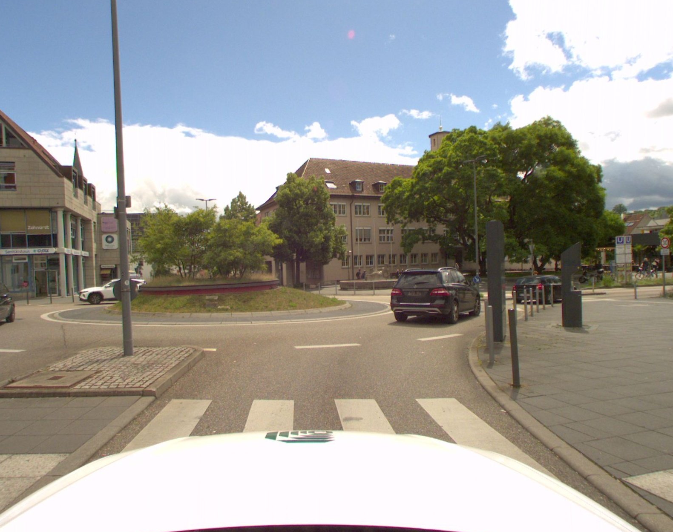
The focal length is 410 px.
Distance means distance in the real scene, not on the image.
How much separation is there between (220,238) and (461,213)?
32.3 meters

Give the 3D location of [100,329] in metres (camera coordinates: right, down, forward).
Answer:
(-7.23, 1.91, 11.85)

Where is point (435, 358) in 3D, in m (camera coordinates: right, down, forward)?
(1.73, 1.66, 7.67)

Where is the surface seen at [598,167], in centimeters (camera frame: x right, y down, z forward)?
(2855, -1076, 4942)

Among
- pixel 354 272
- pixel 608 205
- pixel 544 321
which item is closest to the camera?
pixel 544 321

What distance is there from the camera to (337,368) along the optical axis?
22.8ft

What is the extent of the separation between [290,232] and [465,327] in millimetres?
32399

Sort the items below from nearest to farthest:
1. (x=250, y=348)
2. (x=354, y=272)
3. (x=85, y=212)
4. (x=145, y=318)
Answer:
(x=250, y=348) < (x=145, y=318) < (x=85, y=212) < (x=354, y=272)

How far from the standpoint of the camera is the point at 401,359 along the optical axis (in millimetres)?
7596

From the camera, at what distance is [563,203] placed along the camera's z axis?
41348 mm

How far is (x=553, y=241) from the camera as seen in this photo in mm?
41296

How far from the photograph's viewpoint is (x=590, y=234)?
42.9 m

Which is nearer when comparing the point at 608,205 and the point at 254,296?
the point at 254,296

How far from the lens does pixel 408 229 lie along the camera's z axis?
183 ft

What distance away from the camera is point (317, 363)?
715 cm

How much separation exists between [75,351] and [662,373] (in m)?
10.0

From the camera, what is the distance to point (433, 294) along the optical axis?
42.0 ft

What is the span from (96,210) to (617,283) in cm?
4899

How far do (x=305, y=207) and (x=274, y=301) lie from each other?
27.5 meters

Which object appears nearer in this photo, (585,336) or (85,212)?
(585,336)

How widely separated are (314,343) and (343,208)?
4746 cm

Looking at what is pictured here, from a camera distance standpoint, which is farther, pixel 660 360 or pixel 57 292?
pixel 57 292

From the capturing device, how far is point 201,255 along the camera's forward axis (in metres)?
19.6
